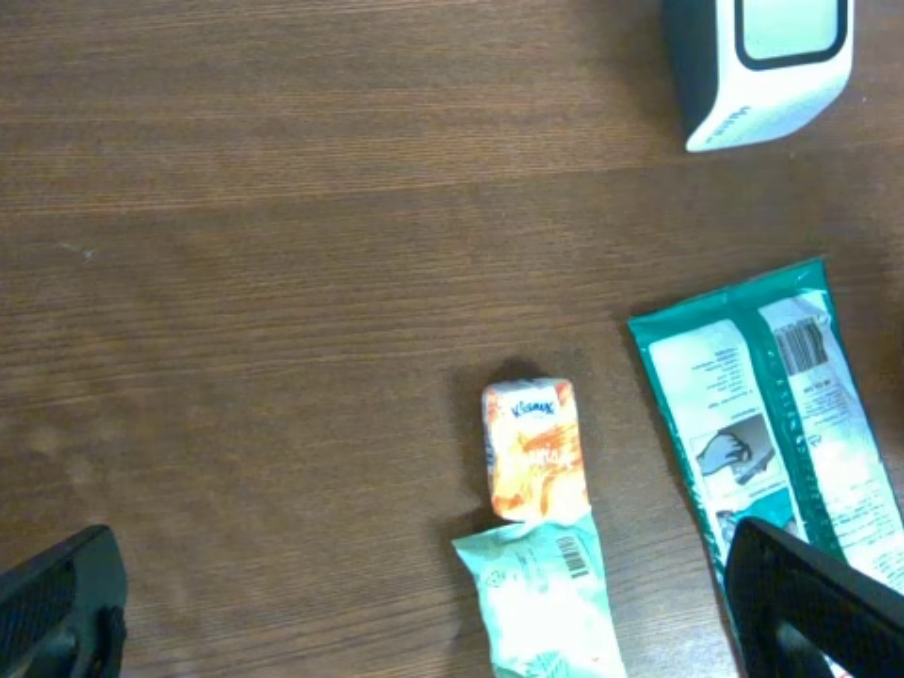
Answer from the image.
Operator: Left or right: where is the barcode near (x=801, y=347) relative to the jaws?
Robot: right
Operator: Based on the hand-eye camera, up or down to aim at the pale green packet near (x=533, y=564)?
Robot: down
Operator: does the gripper need to shift left to line up with the small orange tissue pack
Answer yes or no.
Robot: no
Operator: Is it a move to the right to line the TCP up with the pale green packet near (x=533, y=564)? Answer yes or no.
Robot: yes
